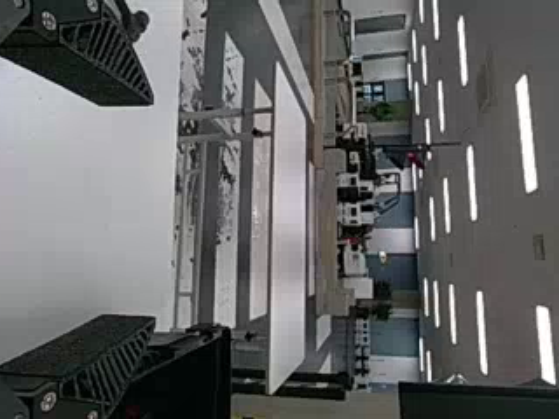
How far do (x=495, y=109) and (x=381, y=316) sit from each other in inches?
305.55

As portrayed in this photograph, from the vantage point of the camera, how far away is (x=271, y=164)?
1.344 meters

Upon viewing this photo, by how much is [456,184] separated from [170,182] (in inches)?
298.49

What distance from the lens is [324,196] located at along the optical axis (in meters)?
7.081

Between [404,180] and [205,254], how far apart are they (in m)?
9.176

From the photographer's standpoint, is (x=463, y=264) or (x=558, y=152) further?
(x=463, y=264)

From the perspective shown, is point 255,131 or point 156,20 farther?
point 255,131

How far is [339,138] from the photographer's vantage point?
7.372 metres

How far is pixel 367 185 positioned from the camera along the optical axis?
955.0 cm

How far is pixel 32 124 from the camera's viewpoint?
404mm

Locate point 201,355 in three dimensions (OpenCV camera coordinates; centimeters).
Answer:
(-10.4, 19.6, 51.3)

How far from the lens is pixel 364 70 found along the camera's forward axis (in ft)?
34.408

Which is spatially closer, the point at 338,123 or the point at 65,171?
the point at 65,171

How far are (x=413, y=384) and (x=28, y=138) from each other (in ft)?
5.208

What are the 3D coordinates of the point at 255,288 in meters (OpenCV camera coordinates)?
(-0.209, 0.713, 3.420)

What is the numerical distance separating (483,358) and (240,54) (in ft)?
17.804

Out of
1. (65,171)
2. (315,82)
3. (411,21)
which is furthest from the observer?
(411,21)

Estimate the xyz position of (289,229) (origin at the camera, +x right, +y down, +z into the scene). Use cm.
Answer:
(4.0, 8.1, 153.2)

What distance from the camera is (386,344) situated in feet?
36.511

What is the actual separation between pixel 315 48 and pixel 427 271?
6.383 metres

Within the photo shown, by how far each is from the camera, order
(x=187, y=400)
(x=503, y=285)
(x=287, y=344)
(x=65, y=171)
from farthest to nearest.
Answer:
(x=503, y=285), (x=287, y=344), (x=187, y=400), (x=65, y=171)

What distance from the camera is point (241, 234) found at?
3.123 m

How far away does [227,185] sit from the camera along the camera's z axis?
2.862m
